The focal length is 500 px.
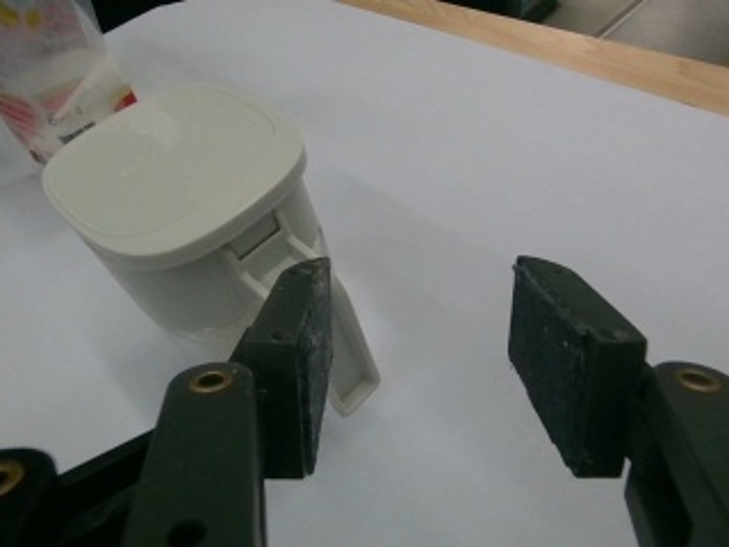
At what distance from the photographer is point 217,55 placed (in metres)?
0.47

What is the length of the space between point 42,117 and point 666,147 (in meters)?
0.37

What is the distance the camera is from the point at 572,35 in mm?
431

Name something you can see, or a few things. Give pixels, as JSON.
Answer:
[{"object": "container", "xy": [185, 206]}]

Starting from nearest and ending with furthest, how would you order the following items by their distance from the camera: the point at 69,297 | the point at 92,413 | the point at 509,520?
the point at 509,520 → the point at 92,413 → the point at 69,297

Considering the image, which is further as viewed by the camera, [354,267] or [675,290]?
[354,267]

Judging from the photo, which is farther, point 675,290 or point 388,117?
point 388,117

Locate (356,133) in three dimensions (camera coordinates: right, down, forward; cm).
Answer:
(-0.5, -10.0, 35.3)

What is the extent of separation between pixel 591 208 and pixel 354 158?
0.15 metres

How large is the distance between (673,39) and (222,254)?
186.6 centimetres

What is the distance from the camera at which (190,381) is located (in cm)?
6.9

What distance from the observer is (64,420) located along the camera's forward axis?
243 millimetres

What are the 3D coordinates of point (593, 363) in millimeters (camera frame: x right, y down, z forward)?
(33, 13, 69)

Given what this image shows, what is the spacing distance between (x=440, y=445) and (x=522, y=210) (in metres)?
0.14

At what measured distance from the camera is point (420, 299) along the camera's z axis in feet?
0.82

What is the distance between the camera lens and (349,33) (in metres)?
0.45

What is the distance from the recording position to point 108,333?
0.895ft

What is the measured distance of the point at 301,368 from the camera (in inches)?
2.98
